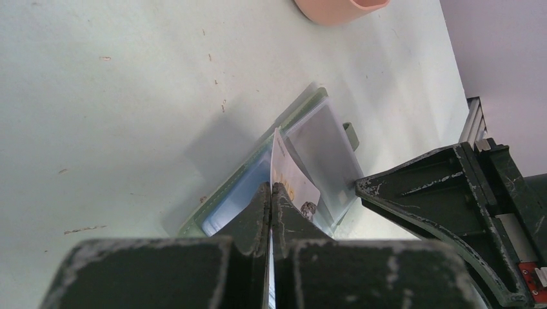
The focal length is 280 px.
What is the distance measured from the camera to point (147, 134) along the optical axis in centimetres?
14.1

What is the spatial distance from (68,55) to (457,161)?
0.770 feet

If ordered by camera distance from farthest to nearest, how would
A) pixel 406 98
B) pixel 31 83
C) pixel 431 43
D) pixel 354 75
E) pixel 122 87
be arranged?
pixel 431 43
pixel 406 98
pixel 354 75
pixel 122 87
pixel 31 83

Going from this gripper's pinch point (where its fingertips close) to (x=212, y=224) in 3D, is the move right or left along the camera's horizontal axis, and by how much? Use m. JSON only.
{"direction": "left", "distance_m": 0.034}

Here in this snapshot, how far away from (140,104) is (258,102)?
0.077 metres

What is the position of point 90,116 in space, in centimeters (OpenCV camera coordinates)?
(-8.4, -1.8, 12.5)

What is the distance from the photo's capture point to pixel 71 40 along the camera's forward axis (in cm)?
12.2

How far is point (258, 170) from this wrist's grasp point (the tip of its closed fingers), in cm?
3.8

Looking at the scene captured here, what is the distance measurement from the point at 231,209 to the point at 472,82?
2.031 ft

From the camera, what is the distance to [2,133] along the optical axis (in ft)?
0.348

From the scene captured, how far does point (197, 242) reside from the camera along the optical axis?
34mm

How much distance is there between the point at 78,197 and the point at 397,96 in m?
0.327

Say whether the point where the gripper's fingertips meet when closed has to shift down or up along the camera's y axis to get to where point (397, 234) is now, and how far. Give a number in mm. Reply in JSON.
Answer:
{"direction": "down", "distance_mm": 71}

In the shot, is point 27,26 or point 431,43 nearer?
point 27,26

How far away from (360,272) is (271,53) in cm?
19.1

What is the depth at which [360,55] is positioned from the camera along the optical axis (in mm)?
282

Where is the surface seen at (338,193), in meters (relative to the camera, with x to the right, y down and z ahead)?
(0.052, 0.031, 0.227)

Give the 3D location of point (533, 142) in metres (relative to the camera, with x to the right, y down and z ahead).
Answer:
(0.535, -0.027, 0.569)

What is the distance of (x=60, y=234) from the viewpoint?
11.6cm

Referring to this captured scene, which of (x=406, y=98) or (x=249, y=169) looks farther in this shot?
(x=406, y=98)

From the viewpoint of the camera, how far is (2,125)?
0.106m

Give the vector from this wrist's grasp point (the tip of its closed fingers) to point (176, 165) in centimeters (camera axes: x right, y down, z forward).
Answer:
(-5.2, -1.2, 0.1)

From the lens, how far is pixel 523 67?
503 millimetres

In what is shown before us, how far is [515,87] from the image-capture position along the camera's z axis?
53.0 centimetres

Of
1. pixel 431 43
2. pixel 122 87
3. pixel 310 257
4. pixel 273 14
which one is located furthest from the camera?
pixel 431 43

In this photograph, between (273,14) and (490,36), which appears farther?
(490,36)

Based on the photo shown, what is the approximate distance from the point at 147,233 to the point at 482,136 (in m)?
0.668
